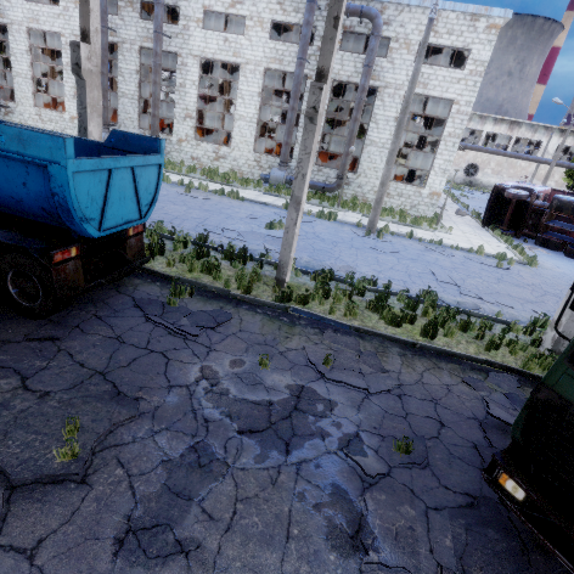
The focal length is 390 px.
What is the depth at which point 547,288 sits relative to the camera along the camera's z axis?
15745 millimetres

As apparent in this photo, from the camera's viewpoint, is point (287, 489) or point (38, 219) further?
point (38, 219)

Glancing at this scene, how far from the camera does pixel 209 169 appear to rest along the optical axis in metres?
27.4

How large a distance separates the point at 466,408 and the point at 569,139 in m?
67.0

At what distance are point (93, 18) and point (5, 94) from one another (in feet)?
115

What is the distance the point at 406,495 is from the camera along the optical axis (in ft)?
16.1

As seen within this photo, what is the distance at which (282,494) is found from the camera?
4.56 metres

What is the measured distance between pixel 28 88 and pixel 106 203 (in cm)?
3170

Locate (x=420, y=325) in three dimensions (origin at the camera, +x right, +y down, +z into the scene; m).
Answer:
(3.39, 1.01, 10.08)

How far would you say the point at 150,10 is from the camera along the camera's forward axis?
117ft

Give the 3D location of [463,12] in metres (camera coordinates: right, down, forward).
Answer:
(9.65, -14.96, 22.95)

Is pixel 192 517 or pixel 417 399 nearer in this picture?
pixel 192 517

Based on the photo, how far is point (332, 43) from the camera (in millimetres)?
8786

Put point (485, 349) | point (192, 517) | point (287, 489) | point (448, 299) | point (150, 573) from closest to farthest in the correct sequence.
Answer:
1. point (150, 573)
2. point (192, 517)
3. point (287, 489)
4. point (485, 349)
5. point (448, 299)

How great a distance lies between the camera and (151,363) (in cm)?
645

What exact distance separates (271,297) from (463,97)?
21.5 meters

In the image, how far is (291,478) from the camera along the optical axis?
4.81 metres

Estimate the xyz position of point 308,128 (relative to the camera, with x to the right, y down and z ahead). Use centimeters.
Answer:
(46, -360, 923)

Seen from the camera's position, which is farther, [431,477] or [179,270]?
[179,270]

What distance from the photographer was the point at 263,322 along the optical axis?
857cm

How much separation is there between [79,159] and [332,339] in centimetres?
571

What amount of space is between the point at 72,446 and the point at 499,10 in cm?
2818

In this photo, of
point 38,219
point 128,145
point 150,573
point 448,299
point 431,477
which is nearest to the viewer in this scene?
point 150,573
